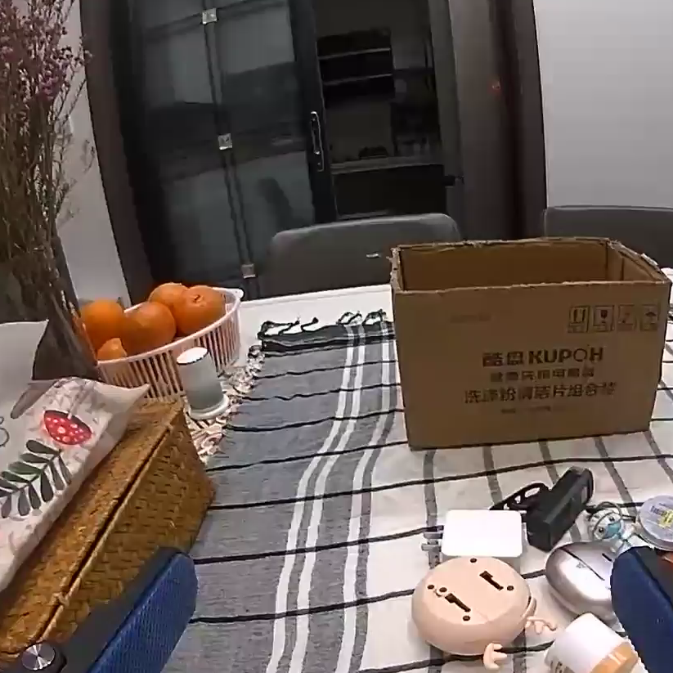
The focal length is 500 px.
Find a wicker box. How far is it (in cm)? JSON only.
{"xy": [96, 530], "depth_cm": 25.5}
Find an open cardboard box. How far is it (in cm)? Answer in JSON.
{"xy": [530, 350], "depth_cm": 38.9}
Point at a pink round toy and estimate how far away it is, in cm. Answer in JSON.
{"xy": [473, 600], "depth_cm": 26.8}
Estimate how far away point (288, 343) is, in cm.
68.9
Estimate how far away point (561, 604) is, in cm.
29.5
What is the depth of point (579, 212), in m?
0.899
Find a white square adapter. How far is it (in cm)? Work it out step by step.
Position in the image: (484, 533)
Edge pixels: (441, 532), (525, 536)
Span in pixels = √((525 - 441)² + (536 - 532)²) = 84 px
Actual span ≈ 5.7 cm
Distance from the camera = focal length × actual span / span in pixels = 500 × 5.7 / 84 = 33.9 cm
